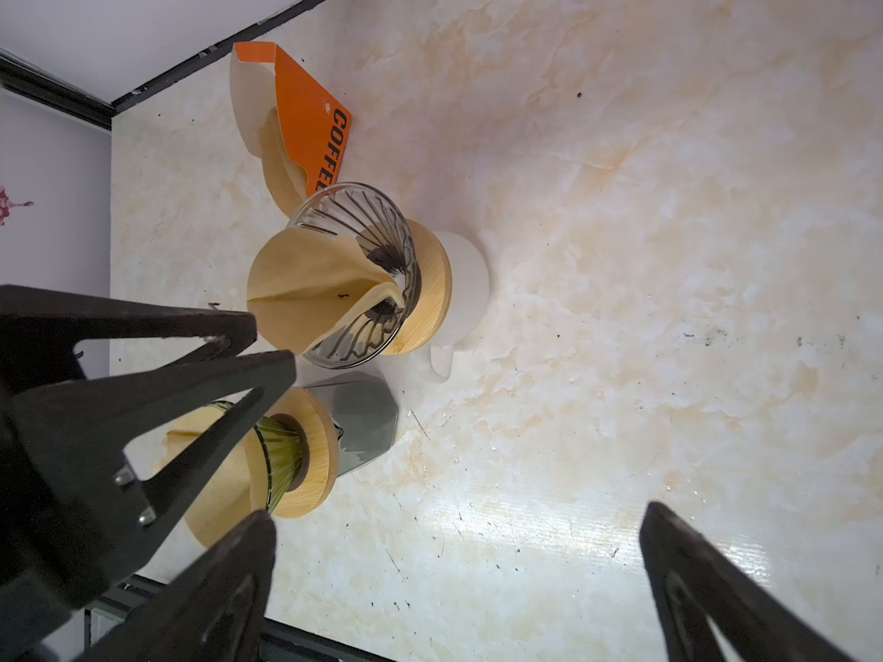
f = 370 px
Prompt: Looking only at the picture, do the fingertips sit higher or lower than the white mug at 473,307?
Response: lower

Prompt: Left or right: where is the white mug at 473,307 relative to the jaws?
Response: right

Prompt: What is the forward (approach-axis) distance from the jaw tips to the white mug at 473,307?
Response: 258 millimeters

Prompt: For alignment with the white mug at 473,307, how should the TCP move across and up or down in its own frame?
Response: right: 19 millimeters, then down: 66 millimeters

